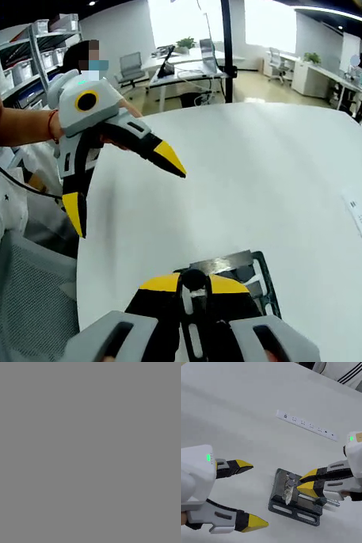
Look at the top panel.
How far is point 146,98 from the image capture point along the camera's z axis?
9.214 feet

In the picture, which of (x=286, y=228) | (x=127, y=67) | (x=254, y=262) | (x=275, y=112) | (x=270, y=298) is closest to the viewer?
(x=270, y=298)

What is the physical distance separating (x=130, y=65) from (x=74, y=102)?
3.54 m

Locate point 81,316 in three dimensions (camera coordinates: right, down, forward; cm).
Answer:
(-17.7, 22.5, 17.8)

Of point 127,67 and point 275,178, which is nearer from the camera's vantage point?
point 275,178

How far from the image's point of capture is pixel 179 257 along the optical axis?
240 mm

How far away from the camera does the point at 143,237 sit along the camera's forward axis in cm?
27.0

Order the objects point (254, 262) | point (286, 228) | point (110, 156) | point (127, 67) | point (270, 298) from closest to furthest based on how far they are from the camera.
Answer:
1. point (270, 298)
2. point (254, 262)
3. point (286, 228)
4. point (110, 156)
5. point (127, 67)

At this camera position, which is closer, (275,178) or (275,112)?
(275,178)

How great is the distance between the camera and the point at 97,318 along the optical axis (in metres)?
0.18

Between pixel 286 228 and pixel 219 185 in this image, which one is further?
pixel 219 185

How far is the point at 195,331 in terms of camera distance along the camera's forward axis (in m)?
0.15

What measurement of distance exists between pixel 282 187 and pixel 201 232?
0.622 feet

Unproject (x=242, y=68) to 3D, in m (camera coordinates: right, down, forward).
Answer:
(1.607, -3.095, 3.592)

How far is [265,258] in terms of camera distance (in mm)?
216

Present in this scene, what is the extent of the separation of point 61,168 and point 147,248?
0.18 m

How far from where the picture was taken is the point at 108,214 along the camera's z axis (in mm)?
311

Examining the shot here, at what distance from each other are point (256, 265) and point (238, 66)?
191.19 inches

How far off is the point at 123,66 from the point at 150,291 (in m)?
3.73

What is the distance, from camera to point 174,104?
2.35 m

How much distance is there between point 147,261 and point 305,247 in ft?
0.88

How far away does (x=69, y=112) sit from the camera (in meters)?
0.15

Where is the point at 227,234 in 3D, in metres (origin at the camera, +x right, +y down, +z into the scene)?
(0.076, 0.085, 0.255)
